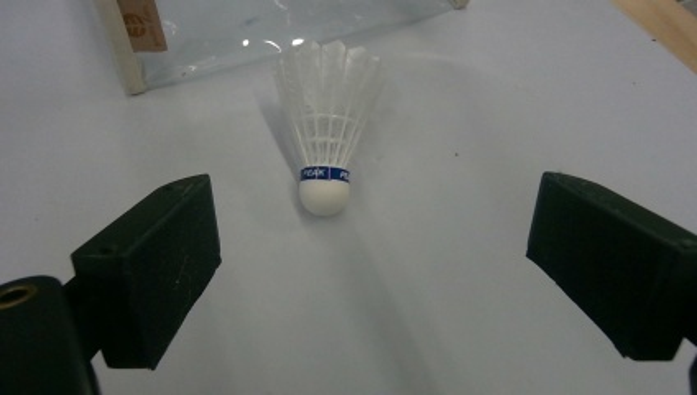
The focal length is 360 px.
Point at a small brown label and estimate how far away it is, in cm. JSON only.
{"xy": [142, 35], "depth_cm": 19.4}
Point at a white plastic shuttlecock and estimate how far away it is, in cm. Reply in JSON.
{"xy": [327, 74], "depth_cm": 17.8}
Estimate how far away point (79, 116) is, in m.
0.21
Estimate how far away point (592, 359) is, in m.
0.17
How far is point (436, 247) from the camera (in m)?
0.19
